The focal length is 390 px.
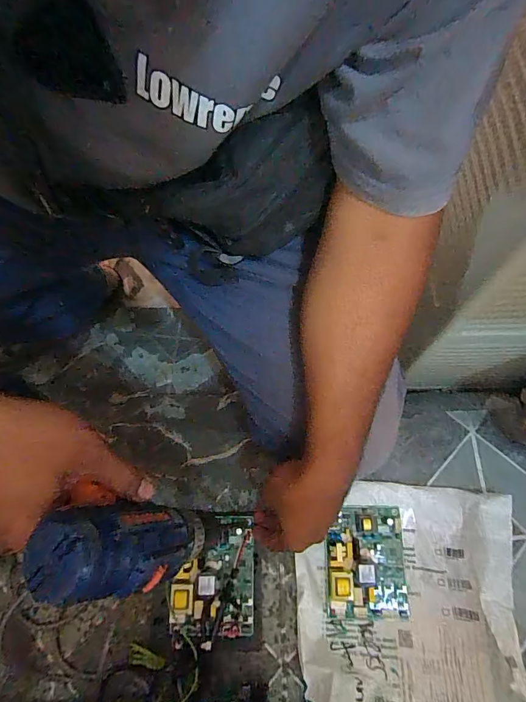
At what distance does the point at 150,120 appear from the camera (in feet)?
0.846

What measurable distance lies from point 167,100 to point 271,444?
33.0cm

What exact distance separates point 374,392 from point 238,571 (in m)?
0.300

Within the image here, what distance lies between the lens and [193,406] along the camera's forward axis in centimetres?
59.8

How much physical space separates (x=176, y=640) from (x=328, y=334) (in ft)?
1.269

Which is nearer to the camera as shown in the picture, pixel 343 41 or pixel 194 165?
pixel 343 41

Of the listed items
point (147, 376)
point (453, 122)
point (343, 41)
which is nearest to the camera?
point (343, 41)

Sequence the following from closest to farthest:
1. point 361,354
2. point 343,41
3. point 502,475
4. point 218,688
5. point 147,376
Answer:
point 343,41
point 361,354
point 218,688
point 502,475
point 147,376

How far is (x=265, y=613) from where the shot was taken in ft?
1.570

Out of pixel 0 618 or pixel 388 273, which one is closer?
pixel 388 273

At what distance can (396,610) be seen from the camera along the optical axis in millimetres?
473

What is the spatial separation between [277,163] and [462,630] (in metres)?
0.545

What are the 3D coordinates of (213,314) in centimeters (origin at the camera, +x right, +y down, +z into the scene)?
(-5.3, -3.9, 41.5)

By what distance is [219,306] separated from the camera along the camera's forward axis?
405 millimetres

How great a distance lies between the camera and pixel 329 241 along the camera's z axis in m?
0.312

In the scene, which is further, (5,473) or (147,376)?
(147,376)

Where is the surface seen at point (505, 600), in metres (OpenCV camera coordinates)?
(0.273, 0.281, 0.436)

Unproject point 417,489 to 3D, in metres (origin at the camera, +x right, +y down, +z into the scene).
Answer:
(0.206, 0.185, 0.518)

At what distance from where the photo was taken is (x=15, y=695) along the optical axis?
0.444m

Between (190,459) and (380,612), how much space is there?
30.4 centimetres

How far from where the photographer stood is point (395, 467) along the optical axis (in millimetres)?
531

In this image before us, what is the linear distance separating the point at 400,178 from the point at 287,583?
1.559 ft

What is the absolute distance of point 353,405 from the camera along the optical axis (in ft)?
1.105
